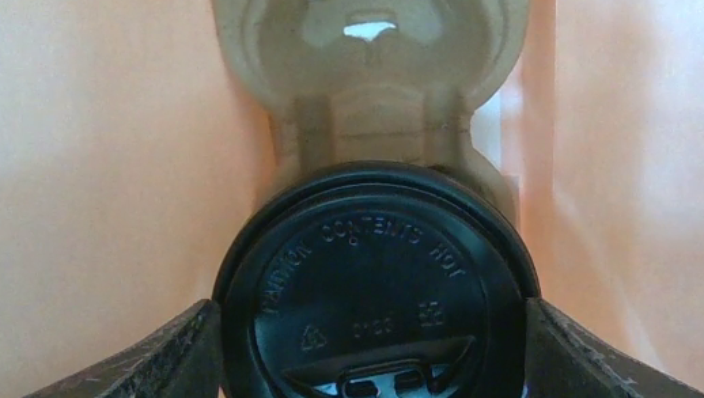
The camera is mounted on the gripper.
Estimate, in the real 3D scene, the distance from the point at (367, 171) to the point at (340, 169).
0.6cm.
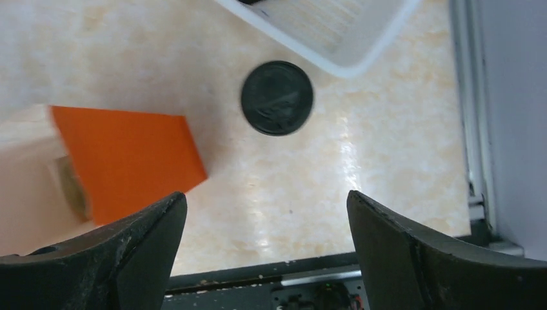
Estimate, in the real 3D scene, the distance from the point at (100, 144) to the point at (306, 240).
34.3cm.
